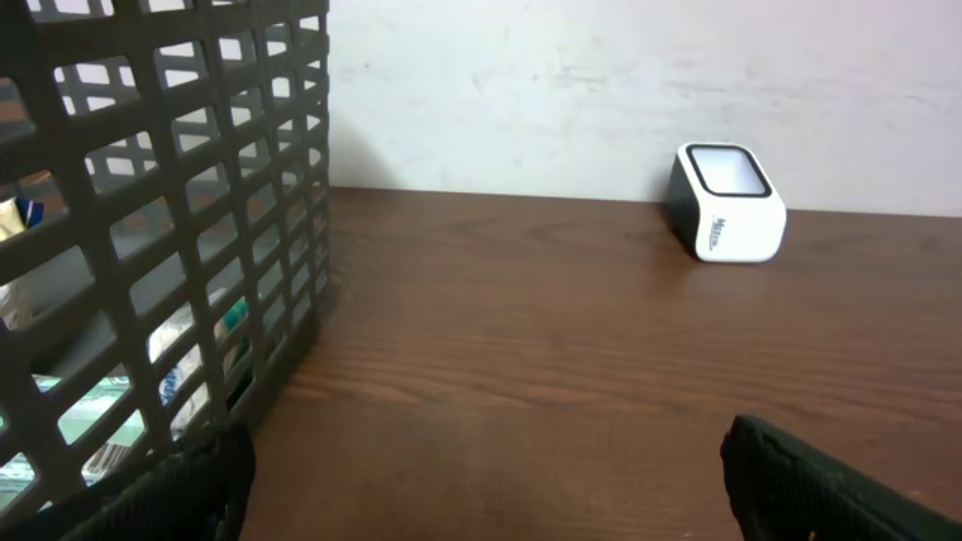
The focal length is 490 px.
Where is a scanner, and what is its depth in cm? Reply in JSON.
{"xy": [728, 203], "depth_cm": 46.5}
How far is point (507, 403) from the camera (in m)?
0.323
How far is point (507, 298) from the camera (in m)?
0.424
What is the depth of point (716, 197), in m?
0.468
